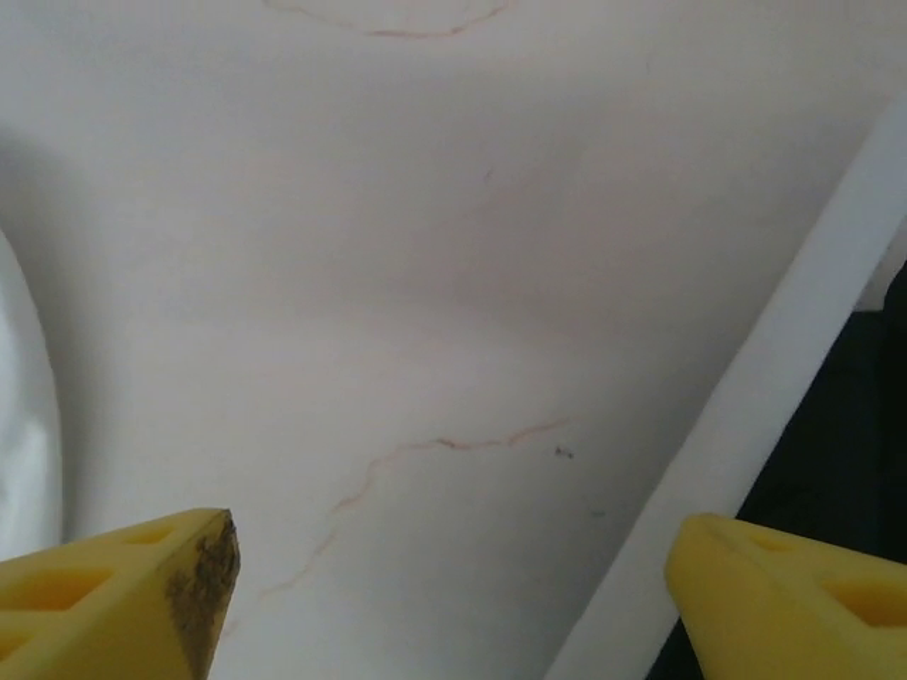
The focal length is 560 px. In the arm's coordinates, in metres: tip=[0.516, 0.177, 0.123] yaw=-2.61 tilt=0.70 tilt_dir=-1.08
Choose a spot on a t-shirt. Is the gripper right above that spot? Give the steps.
T-shirt: at (21, 425)
Going straight down, the gripper lands at: (446, 503)
Error right in the picture ≈ -0.153 m
Error up in the picture ≈ 0.024 m
Picture right, in the arm's axes = (cos(yaw), sin(yaw)) = (cos(-2.61), sin(-2.61)) = (-0.862, -0.507)
Picture up, in the arm's axes = (-sin(yaw), cos(yaw)) = (0.507, -0.862)
Move = error right · picture right + error up · picture up = -0.153 · (-0.862, -0.507) + 0.024 · (0.507, -0.862) = (0.144, 0.057) m
New position = tip + move = (0.516, 0.177) + (0.144, 0.057) = (0.660, 0.234) m
Distance to move = √(0.144² + 0.057²) = 0.155 m
Lined up (within 0.02 m)? 0.155 ≥ 0.02, so no
